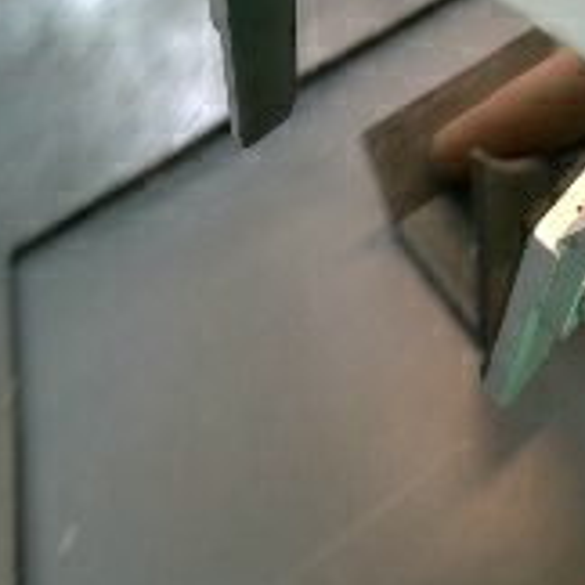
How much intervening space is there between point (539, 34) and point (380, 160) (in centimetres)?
10.7

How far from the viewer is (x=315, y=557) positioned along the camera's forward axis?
209 mm

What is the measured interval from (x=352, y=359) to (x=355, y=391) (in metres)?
0.015

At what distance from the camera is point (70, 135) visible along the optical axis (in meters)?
0.387

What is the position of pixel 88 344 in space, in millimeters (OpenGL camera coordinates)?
(-111, -22, -317)

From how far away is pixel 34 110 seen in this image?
0.387 m

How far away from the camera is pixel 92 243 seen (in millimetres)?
373

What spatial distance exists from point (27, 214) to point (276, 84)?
0.273 m

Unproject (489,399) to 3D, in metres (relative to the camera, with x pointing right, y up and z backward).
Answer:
(0.081, -0.033, -0.226)

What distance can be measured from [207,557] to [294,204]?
169 mm

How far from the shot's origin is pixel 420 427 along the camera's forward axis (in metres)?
0.228

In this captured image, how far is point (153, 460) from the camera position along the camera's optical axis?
0.258 m

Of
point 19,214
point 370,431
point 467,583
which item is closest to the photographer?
point 467,583

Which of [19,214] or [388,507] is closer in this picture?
[388,507]

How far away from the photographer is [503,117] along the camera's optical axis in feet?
0.725

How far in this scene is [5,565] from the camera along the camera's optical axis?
0.768 feet

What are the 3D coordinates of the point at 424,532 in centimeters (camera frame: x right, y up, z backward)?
(4.9, -6.7, -20.2)

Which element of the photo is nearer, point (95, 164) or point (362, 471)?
point (362, 471)

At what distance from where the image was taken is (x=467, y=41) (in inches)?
15.36

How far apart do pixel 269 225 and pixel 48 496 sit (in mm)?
156

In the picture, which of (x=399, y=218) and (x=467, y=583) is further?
(x=399, y=218)

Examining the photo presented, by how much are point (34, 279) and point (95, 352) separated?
0.276ft

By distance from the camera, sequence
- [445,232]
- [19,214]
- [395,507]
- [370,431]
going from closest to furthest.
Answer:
[395,507], [370,431], [445,232], [19,214]
